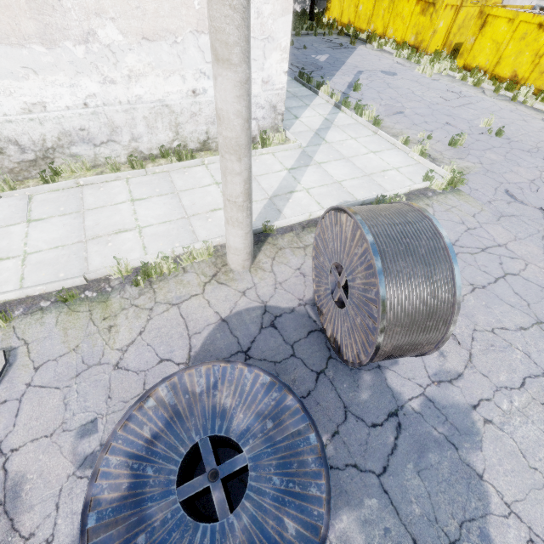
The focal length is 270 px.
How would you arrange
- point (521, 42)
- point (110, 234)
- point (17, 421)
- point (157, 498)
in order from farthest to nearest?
1. point (521, 42)
2. point (110, 234)
3. point (17, 421)
4. point (157, 498)

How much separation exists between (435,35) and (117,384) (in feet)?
78.0

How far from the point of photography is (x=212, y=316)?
174 inches

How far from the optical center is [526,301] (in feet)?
16.4

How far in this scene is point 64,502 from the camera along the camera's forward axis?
288 cm

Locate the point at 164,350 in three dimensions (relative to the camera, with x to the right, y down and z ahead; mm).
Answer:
(-1584, 1159, 4008)

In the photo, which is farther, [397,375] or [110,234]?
[110,234]

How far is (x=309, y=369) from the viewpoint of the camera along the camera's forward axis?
396cm

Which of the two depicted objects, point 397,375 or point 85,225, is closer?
point 397,375

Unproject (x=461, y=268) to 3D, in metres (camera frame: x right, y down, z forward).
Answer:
(3.81, -0.08, 5.45)

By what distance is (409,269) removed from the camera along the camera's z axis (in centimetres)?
270

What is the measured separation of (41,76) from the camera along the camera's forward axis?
5375 millimetres

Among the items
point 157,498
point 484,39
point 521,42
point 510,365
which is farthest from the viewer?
point 484,39

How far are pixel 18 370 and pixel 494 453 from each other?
6325 mm

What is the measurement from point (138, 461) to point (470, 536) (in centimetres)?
352

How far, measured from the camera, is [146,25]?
18.0 ft

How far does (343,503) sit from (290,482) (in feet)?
3.71

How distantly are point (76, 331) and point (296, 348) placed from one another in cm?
334

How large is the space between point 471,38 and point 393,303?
65.8 feet

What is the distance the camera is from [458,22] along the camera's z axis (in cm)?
1656

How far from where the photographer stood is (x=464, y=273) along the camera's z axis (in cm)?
536

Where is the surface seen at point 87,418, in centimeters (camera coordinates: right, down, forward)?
(-231, 183, 339)

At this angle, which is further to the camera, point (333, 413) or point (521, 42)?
point (521, 42)
